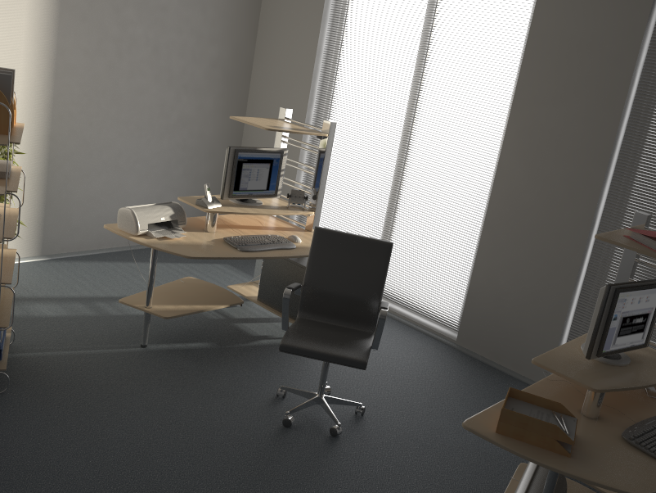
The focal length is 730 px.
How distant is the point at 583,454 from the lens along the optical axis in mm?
2925

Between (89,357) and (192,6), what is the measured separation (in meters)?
3.24

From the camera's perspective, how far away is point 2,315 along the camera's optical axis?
4.05 meters

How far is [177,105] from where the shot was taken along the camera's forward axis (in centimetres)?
647

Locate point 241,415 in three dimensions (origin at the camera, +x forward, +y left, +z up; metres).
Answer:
(4.20, 0.49, -0.97)

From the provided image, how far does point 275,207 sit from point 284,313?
139cm

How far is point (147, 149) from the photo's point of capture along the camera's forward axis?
6401 millimetres

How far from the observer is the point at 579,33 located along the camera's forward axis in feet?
15.6

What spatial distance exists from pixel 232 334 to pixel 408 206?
70.7 inches

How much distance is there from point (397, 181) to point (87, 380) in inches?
114

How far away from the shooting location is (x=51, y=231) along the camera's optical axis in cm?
600

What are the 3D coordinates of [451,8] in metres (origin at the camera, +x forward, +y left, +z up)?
(5.62, -0.97, 1.87)

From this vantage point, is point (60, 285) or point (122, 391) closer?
point (122, 391)

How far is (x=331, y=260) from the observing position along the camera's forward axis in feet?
14.3

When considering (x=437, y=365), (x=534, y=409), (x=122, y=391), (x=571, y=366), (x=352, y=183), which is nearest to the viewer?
(x=534, y=409)

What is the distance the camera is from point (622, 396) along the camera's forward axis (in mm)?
3531

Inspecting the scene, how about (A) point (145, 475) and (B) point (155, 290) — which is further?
(B) point (155, 290)

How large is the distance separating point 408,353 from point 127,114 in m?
3.06

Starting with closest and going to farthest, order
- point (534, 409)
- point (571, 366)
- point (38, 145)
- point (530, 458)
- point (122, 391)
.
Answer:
point (530, 458)
point (534, 409)
point (571, 366)
point (122, 391)
point (38, 145)

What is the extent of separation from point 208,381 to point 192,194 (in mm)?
2788

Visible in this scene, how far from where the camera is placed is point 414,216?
591cm

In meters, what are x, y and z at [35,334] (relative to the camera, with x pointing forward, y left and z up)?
(4.74, 1.86, -0.56)
